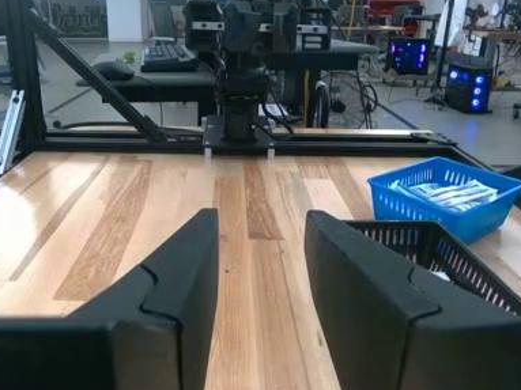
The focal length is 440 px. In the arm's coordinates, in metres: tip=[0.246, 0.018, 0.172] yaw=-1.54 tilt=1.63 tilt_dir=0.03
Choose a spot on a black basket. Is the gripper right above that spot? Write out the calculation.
Black basket: pixel (418, 239)
Spot straight below the gripper: below the picture
Error right in the picture ≈ 0.180 m
Error up in the picture ≈ 0.274 m
Picture right, in the arm's axes = (cos(yaw), sin(yaw)) = (cos(-1.54), sin(-1.54)) = (0.031, -1.000)
Picture up, in the arm's axes = (-sin(yaw), cos(yaw)) = (1.000, 0.031)
Move = error right * picture right + error up * picture up = 0.180 * (0.031, -1.000) + 0.274 * (1.000, 0.031) = (0.280, -0.172) m
Target = tip + move = (0.246, 0.018) + (0.280, -0.172) = (0.526, -0.154) m
Length of the move = sqrt(0.280^2 + (-0.172)^2) = 0.329 m
Lined up (within 0.02 m)? 0.329 >= 0.02, so no
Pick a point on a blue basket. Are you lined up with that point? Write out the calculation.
Blue basket: pixel (472, 223)
Spot straight below the gripper: below the picture
Error right in the picture ≈ 0.249 m
Error up in the picture ≈ 0.305 m
Picture right, in the arm's axes = (cos(yaw), sin(yaw)) = (cos(-1.54), sin(-1.54)) = (0.031, -1.000)
Picture up, in the arm's axes = (-sin(yaw), cos(yaw)) = (1.000, 0.031)
Move = error right * picture right + error up * picture up = 0.249 * (0.031, -1.000) + 0.305 * (1.000, 0.031) = (0.313, -0.240) m
Target = tip + move = (0.246, 0.018) + (0.313, -0.240) = (0.559, -0.222) m
Length of the move = sqrt(0.313^2 + (-0.240)^2) = 0.394 m
Lined up (within 0.02 m)? 0.394 >= 0.02, so no
